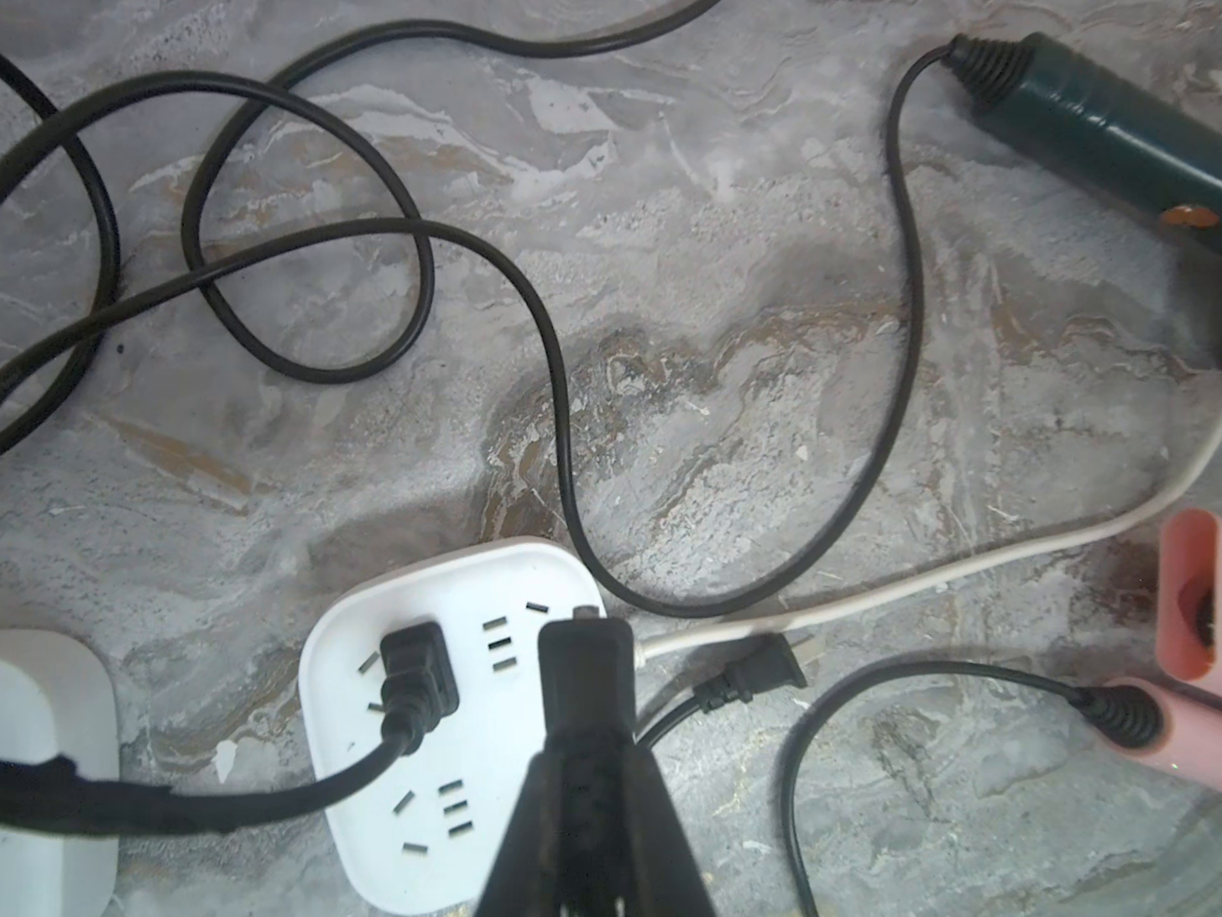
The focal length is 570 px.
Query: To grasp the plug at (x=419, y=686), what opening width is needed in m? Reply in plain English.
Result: Approximately 0.022 m.
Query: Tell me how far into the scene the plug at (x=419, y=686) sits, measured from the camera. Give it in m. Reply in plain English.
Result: Maybe 0.158 m.
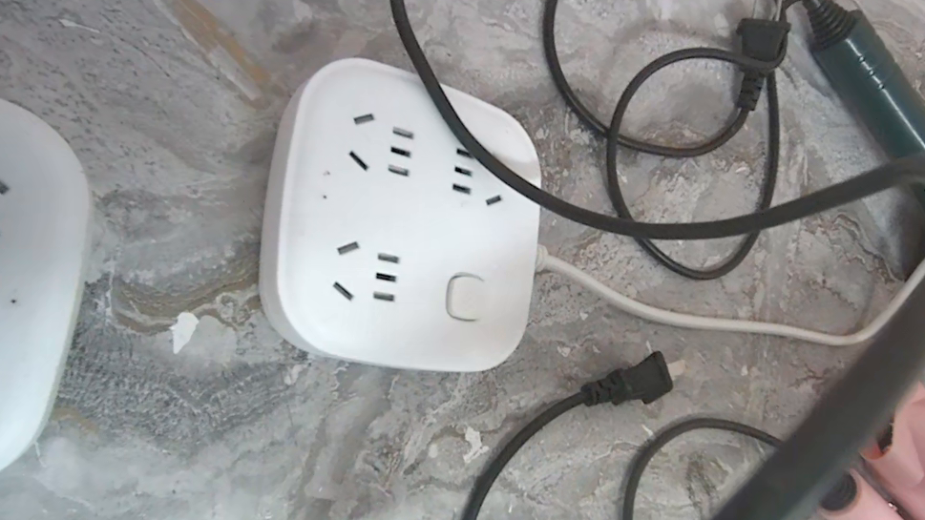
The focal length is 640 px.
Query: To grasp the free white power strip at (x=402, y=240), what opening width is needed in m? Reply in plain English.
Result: Approximately 0.098 m.
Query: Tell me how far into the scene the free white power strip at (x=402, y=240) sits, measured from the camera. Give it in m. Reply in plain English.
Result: Maybe 0.221 m.
